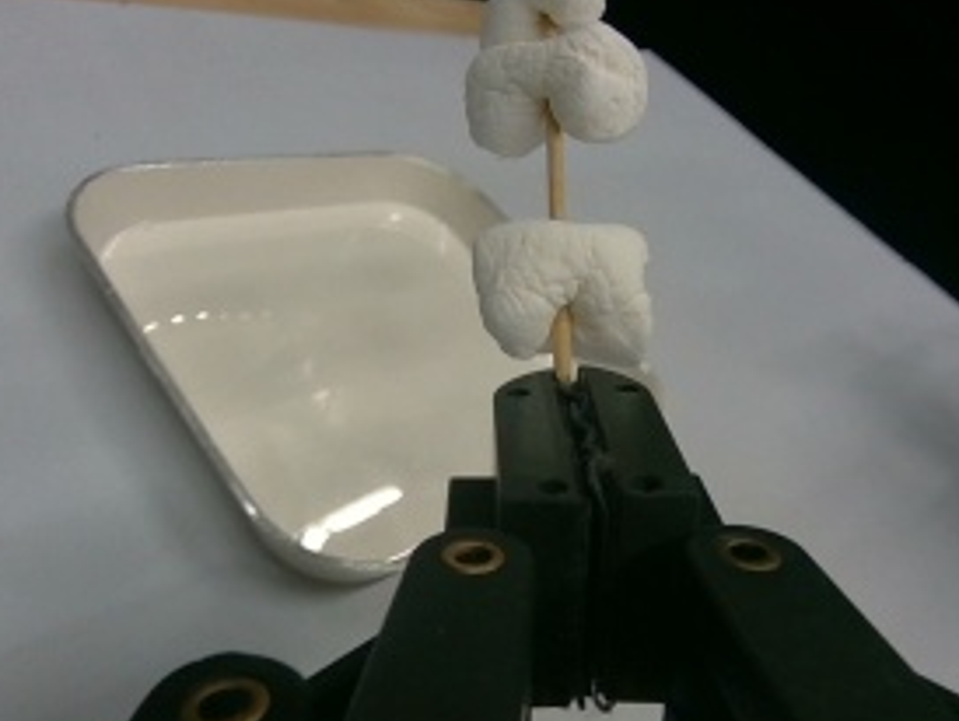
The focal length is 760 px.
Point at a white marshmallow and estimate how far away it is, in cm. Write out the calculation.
Position in the image: (551, 264)
Edges: (477, 294), (645, 294)
Span in the image = 645 - 477 = 168 px
Physical span ~ 2.1 cm
Distance = focal length * physical span / span in the image = 760 * 2.1 / 168 = 9.5 cm
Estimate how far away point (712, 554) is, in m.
0.072
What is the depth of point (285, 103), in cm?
32.1
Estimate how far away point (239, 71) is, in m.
0.324
